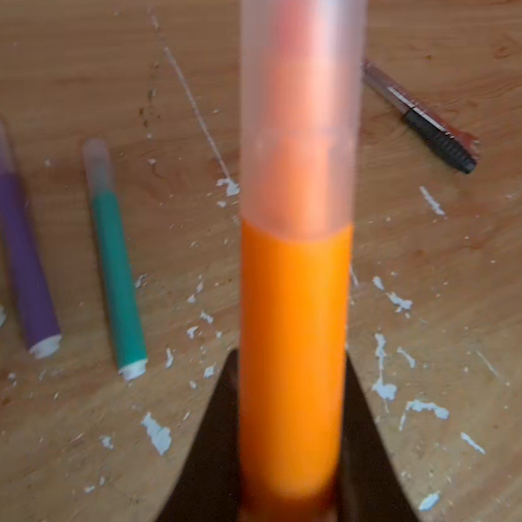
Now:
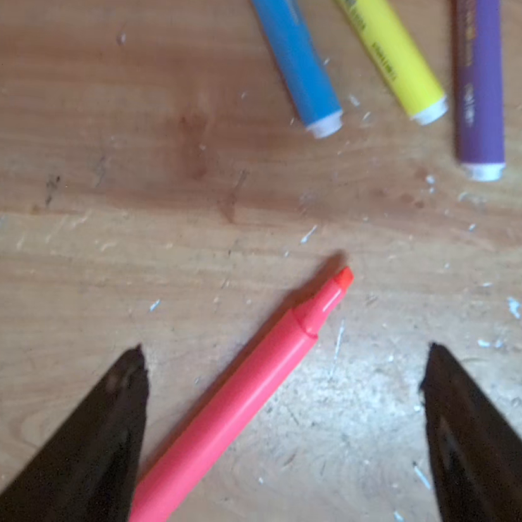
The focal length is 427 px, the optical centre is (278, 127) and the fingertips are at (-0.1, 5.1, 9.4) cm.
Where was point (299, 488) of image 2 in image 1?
out of view
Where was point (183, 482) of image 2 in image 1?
out of view
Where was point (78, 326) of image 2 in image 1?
out of view
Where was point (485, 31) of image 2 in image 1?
[18, 253]
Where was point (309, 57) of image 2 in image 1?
out of view
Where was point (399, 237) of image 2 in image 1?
out of view
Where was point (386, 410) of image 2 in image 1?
out of view
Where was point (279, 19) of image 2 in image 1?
out of view
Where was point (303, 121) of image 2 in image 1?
out of view
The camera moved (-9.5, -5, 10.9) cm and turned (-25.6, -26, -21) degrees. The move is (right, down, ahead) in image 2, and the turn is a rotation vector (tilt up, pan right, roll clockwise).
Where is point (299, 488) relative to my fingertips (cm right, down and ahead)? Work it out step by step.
In image 1: out of view, so can't triangulate
Estimated depth ~ 16.9 cm
Right of the camera ~ 0.8 cm
Down from the camera ~ 13.4 cm
Offset = (right, down, depth) - fingertips = (0.8, 13.4, 16.9) - (-0.1, 5.1, 9.4) = (0.9, 8.3, 7.5) cm
Between the fingers? no
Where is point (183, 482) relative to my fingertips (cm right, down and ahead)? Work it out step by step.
In image 1: out of view, so can't triangulate
Estimated depth ~ 16.1 cm
Right of the camera ~ -3.6 cm
Down from the camera ~ 12.5 cm
Offset = (right, down, depth) - fingertips = (-3.6, 12.5, 16.1) - (-0.1, 5.1, 9.4) = (-3.5, 7.4, 6.7) cm
Between the fingers? no
